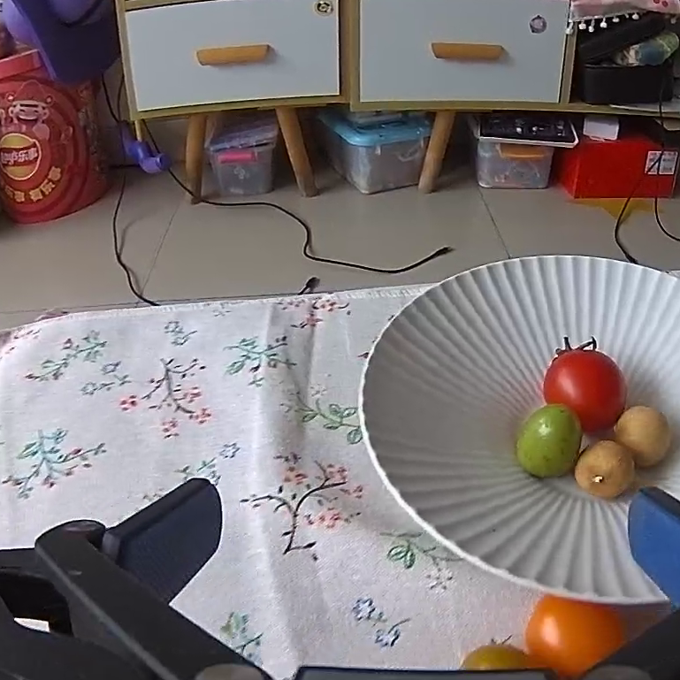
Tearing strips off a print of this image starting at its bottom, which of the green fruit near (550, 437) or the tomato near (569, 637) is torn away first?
The tomato.
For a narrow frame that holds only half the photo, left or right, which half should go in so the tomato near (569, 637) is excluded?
Left.
